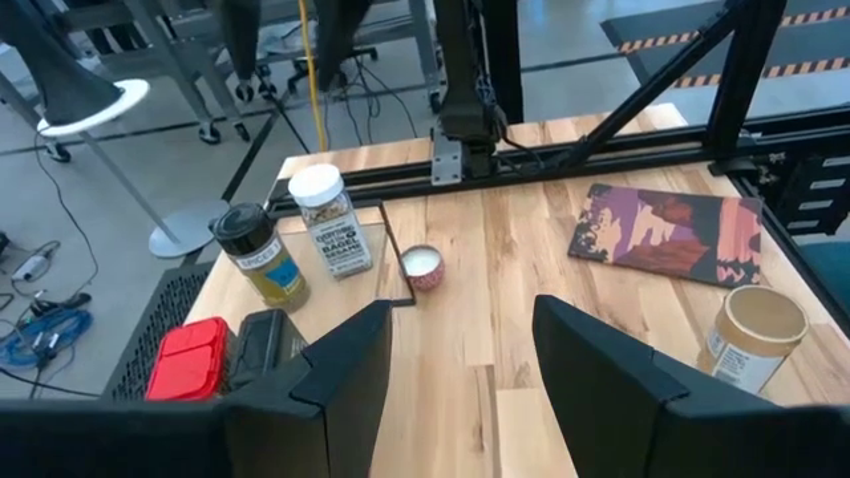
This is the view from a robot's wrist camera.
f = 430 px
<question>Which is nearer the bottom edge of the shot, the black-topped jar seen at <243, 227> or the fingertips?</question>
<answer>The fingertips</answer>
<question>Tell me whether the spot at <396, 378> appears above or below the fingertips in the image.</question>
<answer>Below</answer>
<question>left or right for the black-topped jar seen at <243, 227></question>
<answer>left</answer>
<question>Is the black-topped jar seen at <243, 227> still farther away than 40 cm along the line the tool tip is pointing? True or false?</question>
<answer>False</answer>
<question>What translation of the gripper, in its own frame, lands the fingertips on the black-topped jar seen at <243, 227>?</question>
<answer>Left 16.0 cm / down 5.1 cm / forward 23.3 cm</answer>
